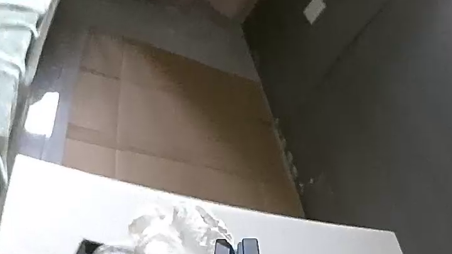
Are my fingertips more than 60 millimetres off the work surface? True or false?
True.
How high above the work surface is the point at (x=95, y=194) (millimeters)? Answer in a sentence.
Its height is 0 millimetres.
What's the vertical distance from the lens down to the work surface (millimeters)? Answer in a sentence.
The camera is at 246 millimetres.
